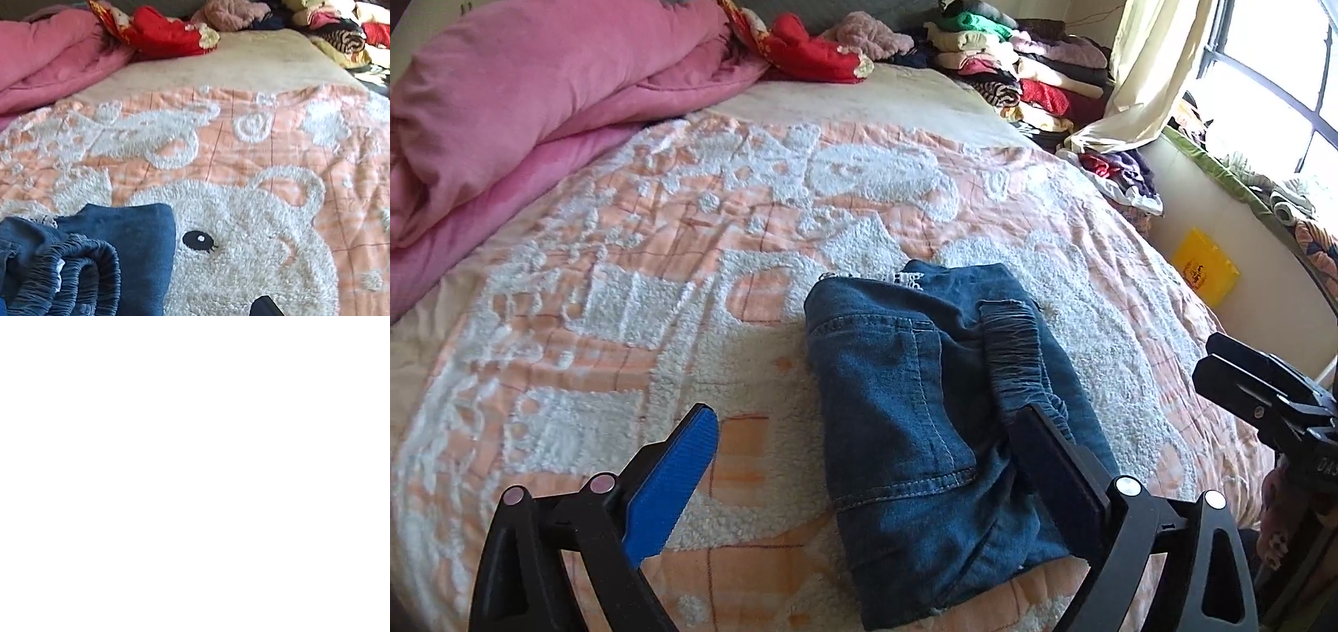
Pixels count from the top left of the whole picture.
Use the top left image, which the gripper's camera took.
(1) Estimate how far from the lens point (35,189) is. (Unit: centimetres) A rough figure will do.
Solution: 37cm.
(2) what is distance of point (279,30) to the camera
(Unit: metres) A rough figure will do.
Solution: 1.49m.
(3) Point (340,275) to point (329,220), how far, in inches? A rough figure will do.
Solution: 3in.
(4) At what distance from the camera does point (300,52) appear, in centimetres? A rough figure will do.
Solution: 103cm.
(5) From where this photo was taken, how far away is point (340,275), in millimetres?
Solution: 227mm.
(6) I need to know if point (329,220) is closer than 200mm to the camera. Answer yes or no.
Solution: No.
